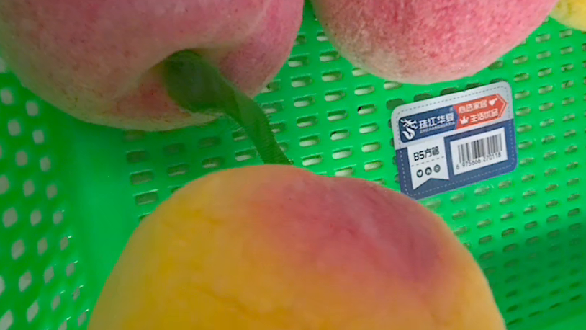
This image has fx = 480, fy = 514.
**Question:** Is the small label at 453,142 closest to the left or right edge of the photo?
**Answer:** right

**Question:** If you counted objects on each side of the photo's vertical midline, which side's count, right or left, would include the small label at 453,142?
**Answer:** right

